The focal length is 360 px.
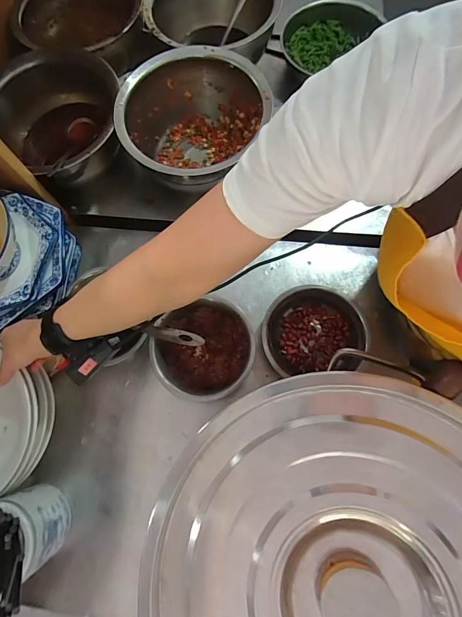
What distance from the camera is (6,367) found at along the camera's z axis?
1.520ft

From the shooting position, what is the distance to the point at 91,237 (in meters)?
0.68

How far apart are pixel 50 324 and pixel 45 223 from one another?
8.80 inches

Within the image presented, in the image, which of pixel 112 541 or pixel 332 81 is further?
pixel 112 541

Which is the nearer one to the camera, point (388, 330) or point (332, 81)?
point (332, 81)

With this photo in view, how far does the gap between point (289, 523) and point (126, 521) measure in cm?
31.7

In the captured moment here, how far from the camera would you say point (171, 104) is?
2.208 ft

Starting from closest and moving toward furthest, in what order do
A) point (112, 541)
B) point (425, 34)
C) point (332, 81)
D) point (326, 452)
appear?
1. point (425, 34)
2. point (332, 81)
3. point (326, 452)
4. point (112, 541)

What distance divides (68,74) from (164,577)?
2.587 feet

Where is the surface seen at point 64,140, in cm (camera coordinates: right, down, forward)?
(-36.4, -36.6, 71.2)

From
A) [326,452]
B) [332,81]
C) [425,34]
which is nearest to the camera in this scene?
[425,34]

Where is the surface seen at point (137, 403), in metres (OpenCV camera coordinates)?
(-0.159, 0.153, 0.610)

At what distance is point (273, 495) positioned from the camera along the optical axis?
35.6 cm

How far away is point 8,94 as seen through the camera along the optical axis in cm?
64.1

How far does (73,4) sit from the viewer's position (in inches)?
28.69

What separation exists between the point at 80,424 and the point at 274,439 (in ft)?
1.30

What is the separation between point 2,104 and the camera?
65.6 centimetres

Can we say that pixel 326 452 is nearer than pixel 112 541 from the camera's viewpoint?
Yes

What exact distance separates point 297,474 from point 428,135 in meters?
0.29

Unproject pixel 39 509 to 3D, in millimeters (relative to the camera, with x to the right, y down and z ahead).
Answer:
(-263, 270, 505)

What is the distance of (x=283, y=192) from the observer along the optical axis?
0.26 metres

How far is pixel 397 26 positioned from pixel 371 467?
344 mm

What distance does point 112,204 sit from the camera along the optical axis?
700 mm
